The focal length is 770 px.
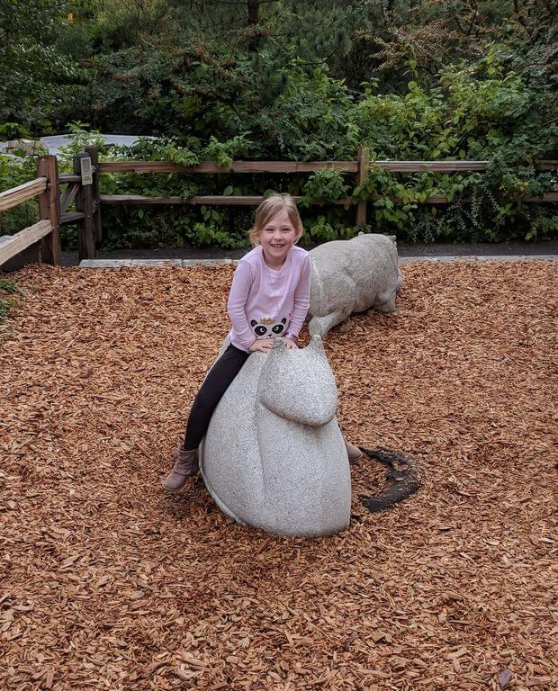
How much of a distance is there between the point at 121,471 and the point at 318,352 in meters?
1.36

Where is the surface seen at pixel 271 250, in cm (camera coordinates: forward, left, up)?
(366, 4, 45)

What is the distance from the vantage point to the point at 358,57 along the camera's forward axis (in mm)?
16609

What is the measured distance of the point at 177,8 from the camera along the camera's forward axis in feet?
48.4

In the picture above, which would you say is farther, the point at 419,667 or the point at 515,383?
the point at 515,383

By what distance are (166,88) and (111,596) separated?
899 centimetres

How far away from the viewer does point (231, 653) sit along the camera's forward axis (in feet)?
9.50

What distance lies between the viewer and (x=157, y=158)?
10.3 m

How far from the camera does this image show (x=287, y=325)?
3867 millimetres

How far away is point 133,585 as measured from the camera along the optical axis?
3.27 metres

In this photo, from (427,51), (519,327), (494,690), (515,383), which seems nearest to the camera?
(494,690)

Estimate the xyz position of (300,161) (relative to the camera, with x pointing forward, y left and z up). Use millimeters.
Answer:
(10172, -280, 2434)

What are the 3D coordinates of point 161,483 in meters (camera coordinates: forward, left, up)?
(4.06, 0.62, -0.73)

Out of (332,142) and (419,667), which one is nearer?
(419,667)

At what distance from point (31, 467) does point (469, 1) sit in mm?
14837

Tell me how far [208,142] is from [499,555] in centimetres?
808

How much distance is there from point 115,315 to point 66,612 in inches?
152

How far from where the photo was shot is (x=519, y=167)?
33.7 feet

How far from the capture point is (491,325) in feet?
22.4

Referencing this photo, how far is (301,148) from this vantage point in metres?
10.2

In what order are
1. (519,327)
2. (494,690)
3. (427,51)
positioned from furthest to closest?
1. (427,51)
2. (519,327)
3. (494,690)

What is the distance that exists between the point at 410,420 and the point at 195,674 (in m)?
2.57
